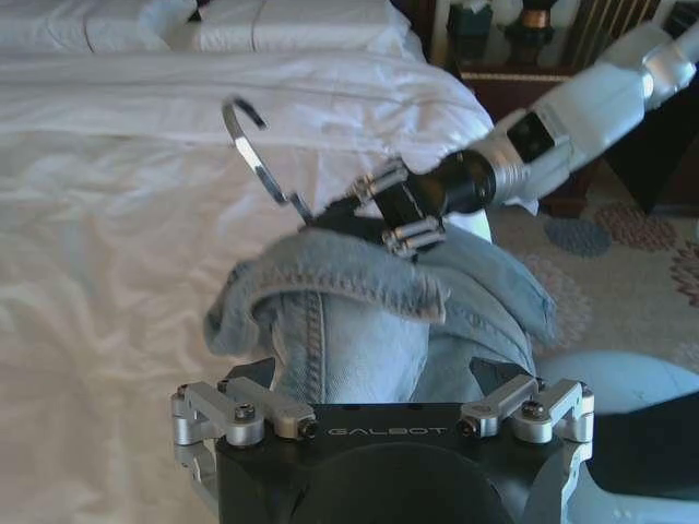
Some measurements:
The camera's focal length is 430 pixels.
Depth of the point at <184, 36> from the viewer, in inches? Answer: It's 60.2 inches away.
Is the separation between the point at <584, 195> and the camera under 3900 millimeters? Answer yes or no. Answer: yes
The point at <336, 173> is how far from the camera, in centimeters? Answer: Estimated at 90.6 centimeters.
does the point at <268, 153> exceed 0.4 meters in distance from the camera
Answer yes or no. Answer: yes
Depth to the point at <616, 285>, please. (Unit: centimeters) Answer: The point at <616, 285> sits about 151.5 centimeters away.
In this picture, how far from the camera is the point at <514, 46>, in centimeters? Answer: 152.3 centimeters.
